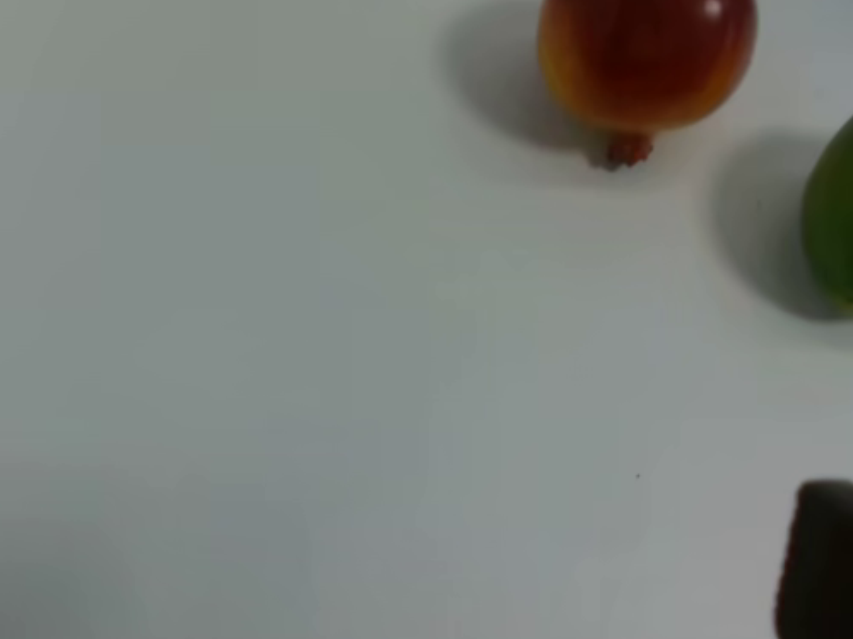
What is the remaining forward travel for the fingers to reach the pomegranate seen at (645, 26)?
0.275 m
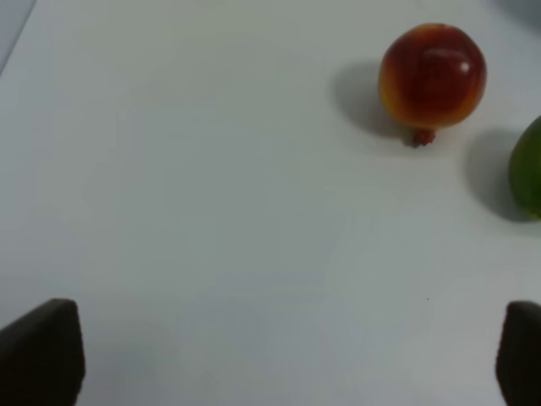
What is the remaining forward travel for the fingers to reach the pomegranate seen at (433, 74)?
0.275 m
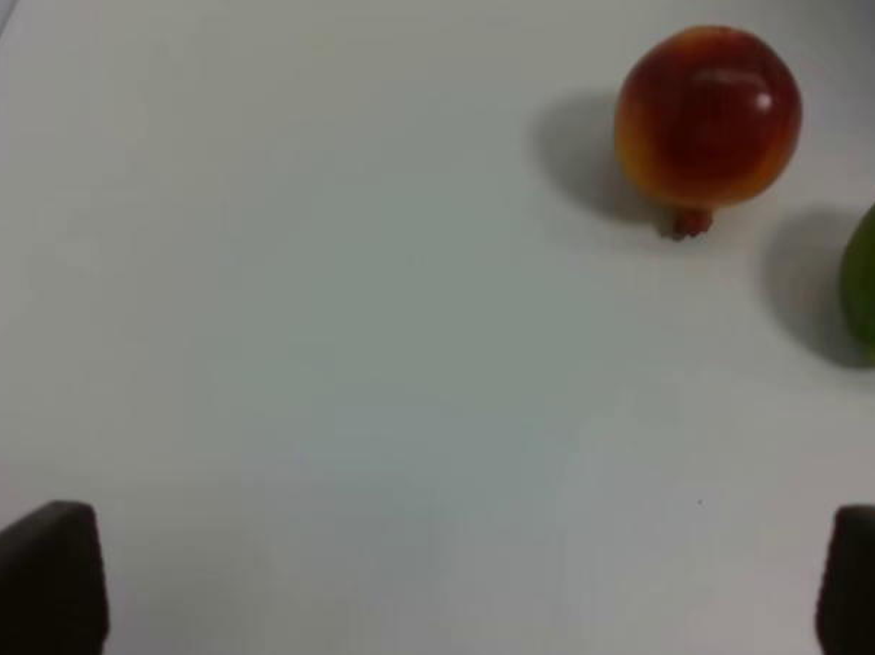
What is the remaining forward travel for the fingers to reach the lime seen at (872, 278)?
0.236 m
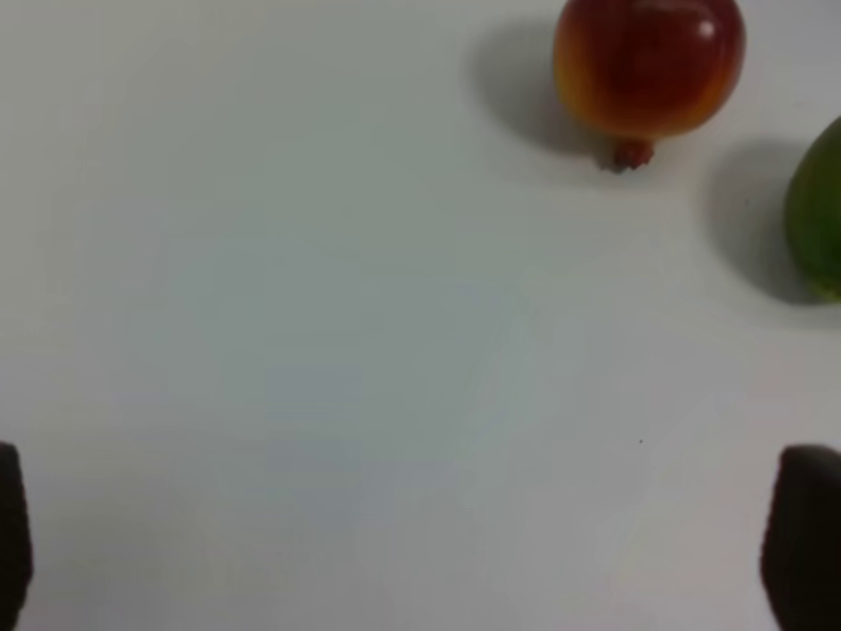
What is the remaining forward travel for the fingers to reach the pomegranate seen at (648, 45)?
0.275 m
